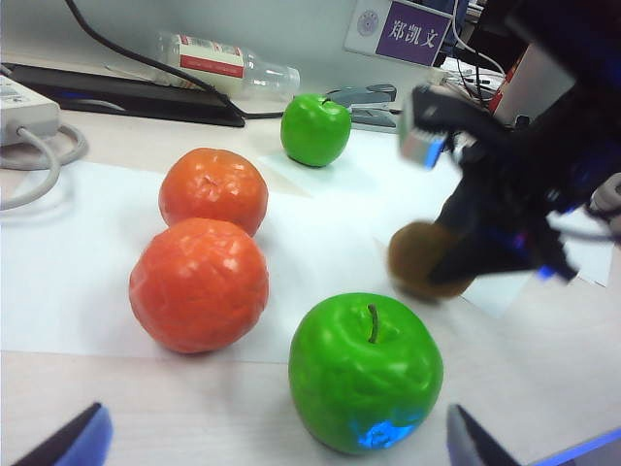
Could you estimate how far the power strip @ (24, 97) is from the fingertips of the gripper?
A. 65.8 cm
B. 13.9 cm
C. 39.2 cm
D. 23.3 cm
C
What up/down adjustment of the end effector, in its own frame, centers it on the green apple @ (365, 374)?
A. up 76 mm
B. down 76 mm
B
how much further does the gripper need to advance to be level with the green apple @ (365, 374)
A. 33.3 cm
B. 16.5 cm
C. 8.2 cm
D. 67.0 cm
C
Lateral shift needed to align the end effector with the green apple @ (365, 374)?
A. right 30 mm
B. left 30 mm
A
